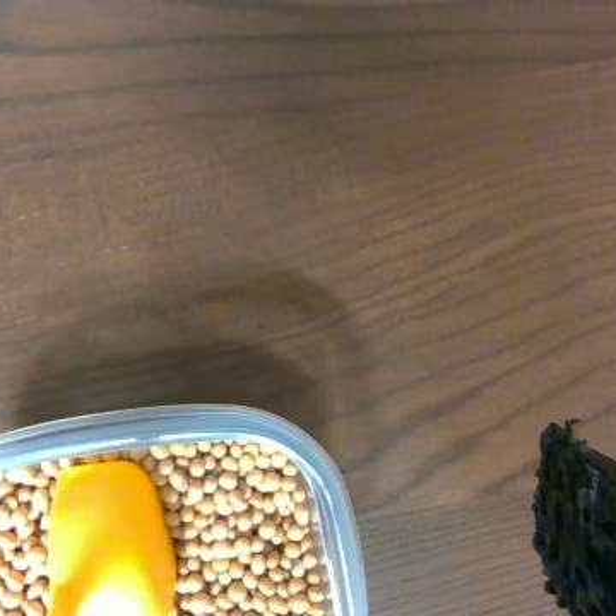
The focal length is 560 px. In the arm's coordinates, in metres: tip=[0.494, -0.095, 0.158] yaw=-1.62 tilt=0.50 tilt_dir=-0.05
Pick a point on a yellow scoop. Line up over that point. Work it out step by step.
Yellow scoop: pixel (112, 548)
Spot straight below the gripper: (242, 426)
Error right in the picture: about -0.042 m
Error up in the picture: about -0.038 m
Picture right, in the arm's axes = (cos(yaw), sin(yaw)) = (cos(-1.62), sin(-1.62)) = (-0.049, -0.999)
Picture up, in the arm's axes = (-sin(yaw), cos(yaw)) = (0.999, -0.049)
Move = error right * picture right + error up * picture up = -0.042 * (-0.049, -0.999) + (-0.038) * (0.999, -0.049) = (-0.036, 0.044) m
Target = tip + move = (0.494, -0.095) + (-0.036, 0.044) = (0.458, -0.051) m
Length of the move = sqrt((-0.036)^2 + 0.044^2) = 0.057 m
Lined up already (within 0.02 m)? 0.057 >= 0.02, so no
